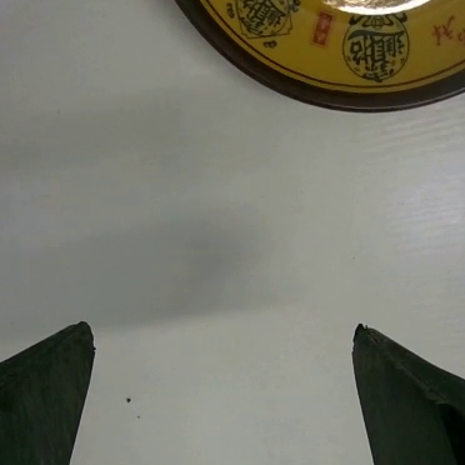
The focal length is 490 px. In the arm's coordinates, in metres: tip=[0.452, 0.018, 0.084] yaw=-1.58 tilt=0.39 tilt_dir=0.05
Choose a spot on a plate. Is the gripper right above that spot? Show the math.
Plate: at (346, 43)
Spot straight below the gripper: (231, 245)
Gap right in the picture: about 0.040 m
Gap up in the picture: about 0.078 m
Picture right, in the arm's axes = (cos(yaw), sin(yaw)) = (cos(-1.58), sin(-1.58)) = (-0.009, -1.000)
Picture up, in the arm's axes = (-sin(yaw), cos(yaw)) = (1.000, -0.009)
Move = gap right * picture right + gap up * picture up = 0.040 * (-0.009, -1.000) + 0.078 * (1.000, -0.009) = (0.078, -0.041) m
Goal = tip + move = (0.452, 0.018) + (0.078, -0.041) = (0.530, -0.023) m
Length of the move = sqrt(0.078^2 + (-0.041)^2) = 0.088 m
Lined up (within 0.02 m)? 0.088 >= 0.02, so no
